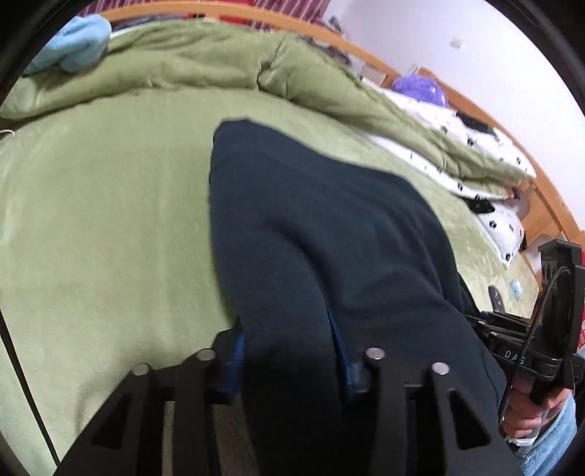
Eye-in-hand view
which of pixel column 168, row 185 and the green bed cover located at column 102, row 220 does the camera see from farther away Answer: pixel column 168, row 185
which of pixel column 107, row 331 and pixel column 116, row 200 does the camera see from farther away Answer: pixel column 116, row 200
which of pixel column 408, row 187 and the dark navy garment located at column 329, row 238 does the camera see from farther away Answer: pixel column 408, row 187
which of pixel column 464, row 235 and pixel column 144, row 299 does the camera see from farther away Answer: pixel column 464, row 235
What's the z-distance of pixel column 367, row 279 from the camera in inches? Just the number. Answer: 5.8
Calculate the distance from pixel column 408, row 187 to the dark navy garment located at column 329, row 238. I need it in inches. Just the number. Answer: 6.0
